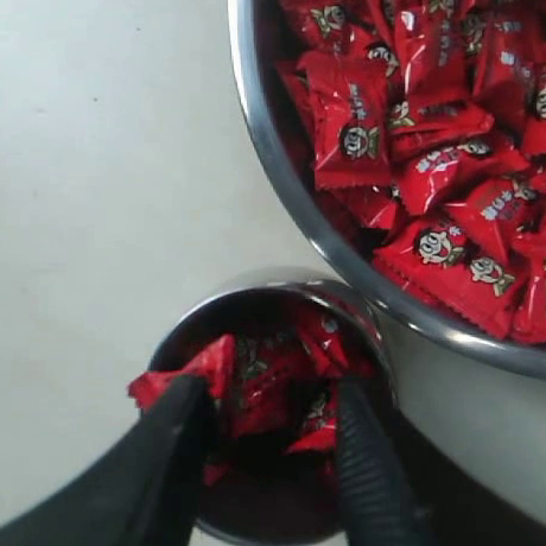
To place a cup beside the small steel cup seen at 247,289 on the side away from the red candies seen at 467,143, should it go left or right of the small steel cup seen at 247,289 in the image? left
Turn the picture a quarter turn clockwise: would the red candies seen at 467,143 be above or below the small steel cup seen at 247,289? below
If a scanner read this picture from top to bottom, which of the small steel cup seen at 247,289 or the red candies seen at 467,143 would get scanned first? the red candies
